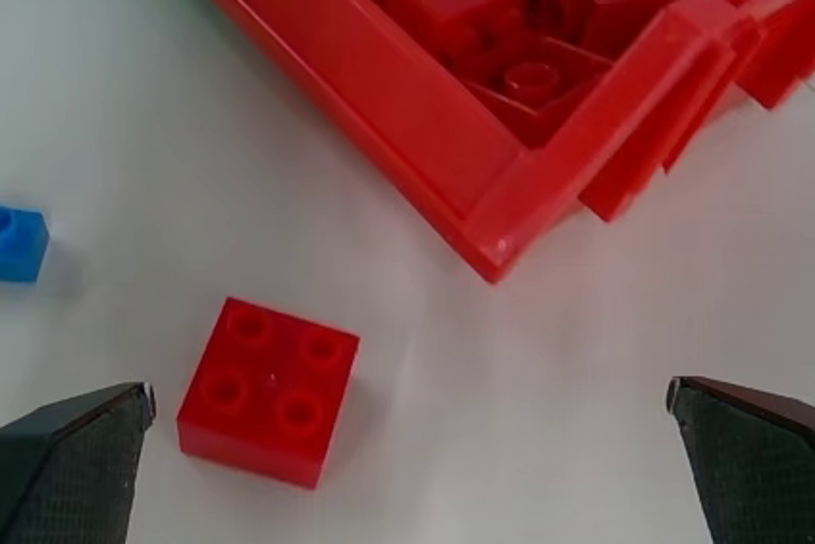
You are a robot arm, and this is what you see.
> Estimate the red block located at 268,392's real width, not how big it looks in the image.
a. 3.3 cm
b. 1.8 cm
a
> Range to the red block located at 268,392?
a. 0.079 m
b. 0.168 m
b
